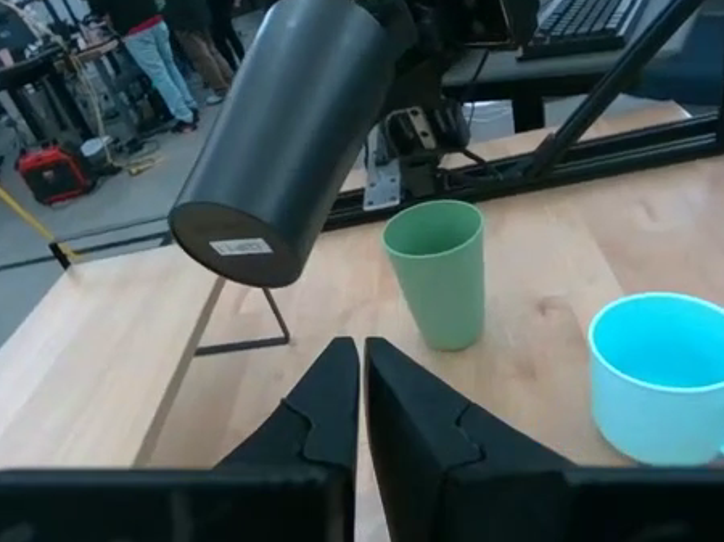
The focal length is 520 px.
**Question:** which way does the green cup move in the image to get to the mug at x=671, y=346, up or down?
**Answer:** down

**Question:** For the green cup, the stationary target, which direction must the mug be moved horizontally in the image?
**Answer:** left

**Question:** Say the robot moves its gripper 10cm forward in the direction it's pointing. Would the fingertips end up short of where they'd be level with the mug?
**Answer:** yep

